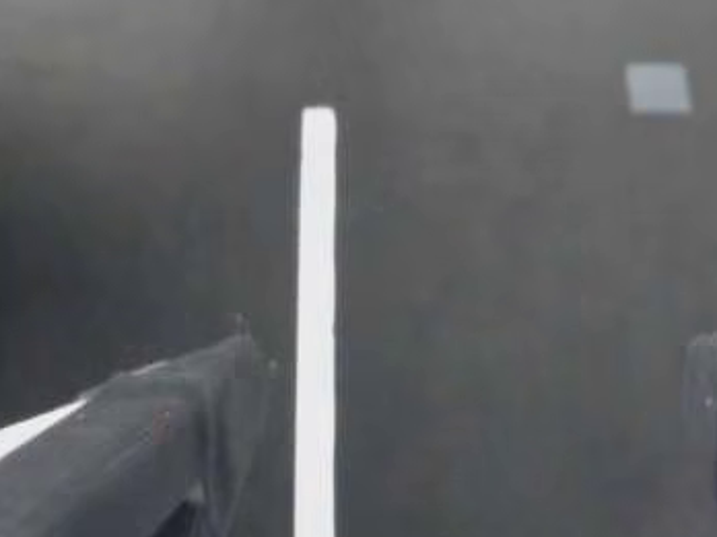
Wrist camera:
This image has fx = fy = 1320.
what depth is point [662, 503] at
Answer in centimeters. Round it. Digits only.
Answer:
33
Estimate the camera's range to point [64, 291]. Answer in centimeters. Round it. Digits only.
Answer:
36
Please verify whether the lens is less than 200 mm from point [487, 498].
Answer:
No.
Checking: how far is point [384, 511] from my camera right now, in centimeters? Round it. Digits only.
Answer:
33
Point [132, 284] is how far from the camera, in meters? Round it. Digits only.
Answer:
0.37
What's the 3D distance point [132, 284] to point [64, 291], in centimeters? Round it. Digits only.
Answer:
2
